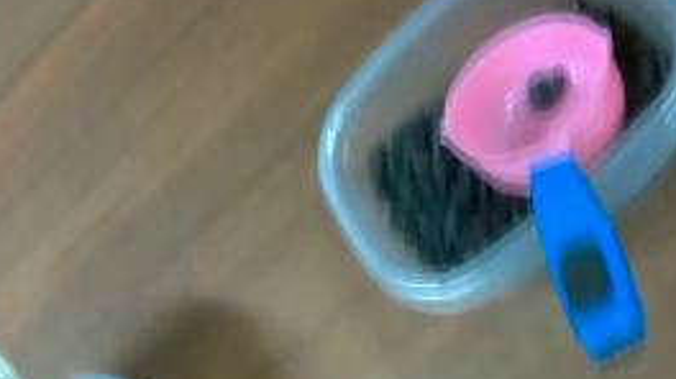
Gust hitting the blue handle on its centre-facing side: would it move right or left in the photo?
right
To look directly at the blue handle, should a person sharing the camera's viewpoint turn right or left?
right
